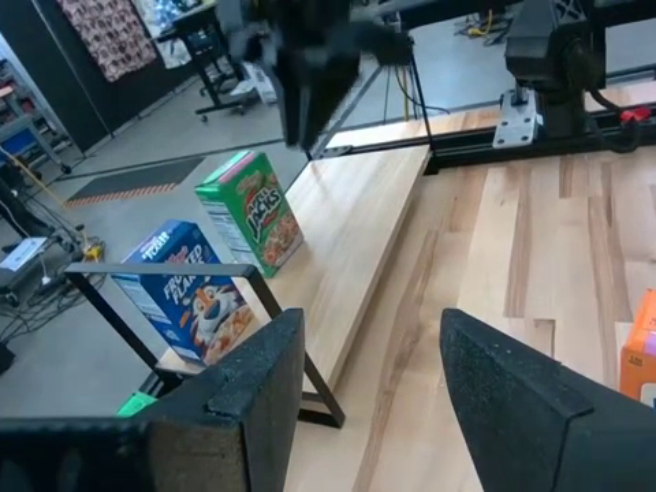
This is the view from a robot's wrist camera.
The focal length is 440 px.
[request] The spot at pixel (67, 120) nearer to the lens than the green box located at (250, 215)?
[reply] no
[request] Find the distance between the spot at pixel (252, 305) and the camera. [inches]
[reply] approx. 18.5 in
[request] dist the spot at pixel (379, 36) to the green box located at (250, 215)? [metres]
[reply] approx. 0.224 m
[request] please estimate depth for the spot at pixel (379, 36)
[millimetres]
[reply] approx. 304 mm
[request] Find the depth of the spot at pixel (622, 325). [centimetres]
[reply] approx. 35.0 cm
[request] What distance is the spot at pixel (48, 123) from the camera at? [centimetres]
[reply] approx. 470.0 cm
